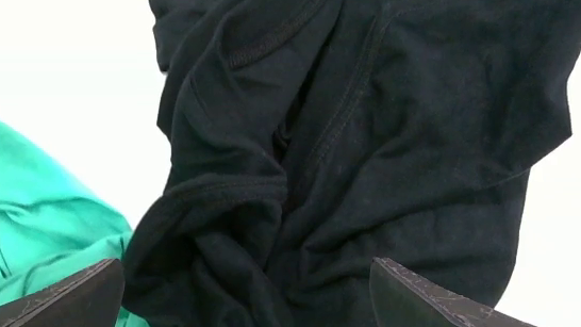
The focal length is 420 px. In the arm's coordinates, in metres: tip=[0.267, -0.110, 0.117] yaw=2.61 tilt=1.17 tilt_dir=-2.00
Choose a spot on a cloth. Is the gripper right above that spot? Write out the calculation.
Cloth: pixel (6, 224)
Spot straight below the gripper: (272, 283)
Offset right in the picture ≈ -0.206 m
Offset up in the picture ≈ 0.055 m
Picture right, in the arm's axes = (cos(yaw), sin(yaw)) = (cos(2.61), sin(2.61)) = (-0.862, 0.507)
Picture up, in the arm's axes = (-sin(yaw), cos(yaw)) = (-0.507, -0.862)
Move = offset right × picture right + offset up × picture up = -0.206 × (-0.862, 0.507) + 0.055 × (-0.507, -0.862) = (0.150, -0.152) m
New position = tip + move = (0.267, -0.110) + (0.150, -0.152) = (0.417, -0.262) m
Length of the move = √(0.150² + (-0.152)²) = 0.214 m
Lined up (within 0.02 m)? 0.214 ≥ 0.02, so no
